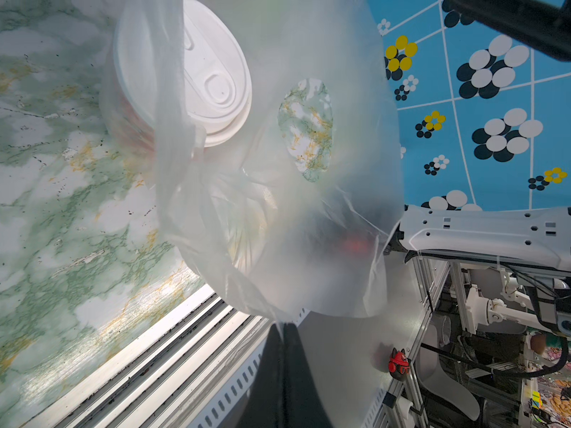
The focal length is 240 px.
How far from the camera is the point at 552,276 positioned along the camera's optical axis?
300mm

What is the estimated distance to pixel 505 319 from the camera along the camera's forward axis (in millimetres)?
1176

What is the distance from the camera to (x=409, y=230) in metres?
0.407

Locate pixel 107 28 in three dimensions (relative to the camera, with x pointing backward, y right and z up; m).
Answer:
(-0.254, -0.202, 0.197)

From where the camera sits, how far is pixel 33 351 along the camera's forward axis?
224 millimetres

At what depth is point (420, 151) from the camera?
26.49 inches

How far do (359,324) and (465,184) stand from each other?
0.435m

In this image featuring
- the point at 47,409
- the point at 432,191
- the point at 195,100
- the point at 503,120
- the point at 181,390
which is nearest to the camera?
the point at 195,100

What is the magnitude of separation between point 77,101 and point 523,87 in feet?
2.496

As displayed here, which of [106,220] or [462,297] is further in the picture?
[462,297]

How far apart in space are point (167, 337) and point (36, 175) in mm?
220

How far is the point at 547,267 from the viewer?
0.999 feet

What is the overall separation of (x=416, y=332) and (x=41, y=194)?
3.231ft

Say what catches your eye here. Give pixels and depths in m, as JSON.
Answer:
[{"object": "bagged white-lid cup", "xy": [209, 74], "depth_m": 0.162}, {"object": "tabletop", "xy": [17, 222], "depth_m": 0.214}]

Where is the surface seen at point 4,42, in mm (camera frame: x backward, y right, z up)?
(-203, -257, 146)

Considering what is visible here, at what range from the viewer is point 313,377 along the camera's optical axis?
0.488 meters

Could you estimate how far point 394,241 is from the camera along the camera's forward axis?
43.1 cm

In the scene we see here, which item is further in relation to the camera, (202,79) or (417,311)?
(417,311)
